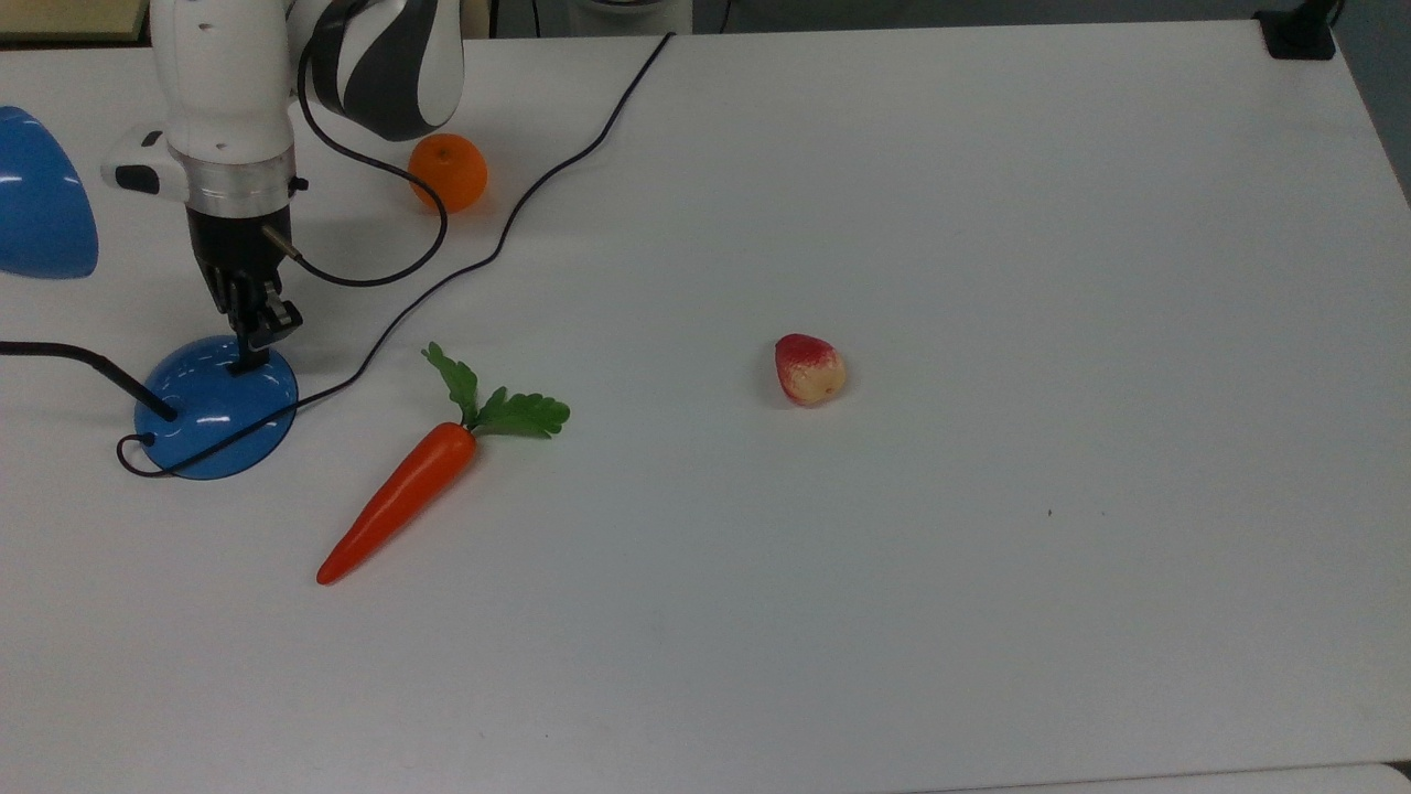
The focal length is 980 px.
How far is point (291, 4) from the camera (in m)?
0.71
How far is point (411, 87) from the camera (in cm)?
71.8
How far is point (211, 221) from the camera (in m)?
0.75
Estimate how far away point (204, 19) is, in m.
0.64
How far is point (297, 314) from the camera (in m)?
0.81
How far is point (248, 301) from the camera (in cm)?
81.2
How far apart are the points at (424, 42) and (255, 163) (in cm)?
15.1
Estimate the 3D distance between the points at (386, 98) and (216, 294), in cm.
26.7
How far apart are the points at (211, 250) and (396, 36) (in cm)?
22.4
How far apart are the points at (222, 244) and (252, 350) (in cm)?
13.3
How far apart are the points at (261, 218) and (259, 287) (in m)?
0.06
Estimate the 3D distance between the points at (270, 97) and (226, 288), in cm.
20.2
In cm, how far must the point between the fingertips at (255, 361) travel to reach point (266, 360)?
1.9
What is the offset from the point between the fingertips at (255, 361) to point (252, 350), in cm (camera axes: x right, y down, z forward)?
1.0, -0.9, -2.5
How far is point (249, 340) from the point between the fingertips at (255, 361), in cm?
4.5
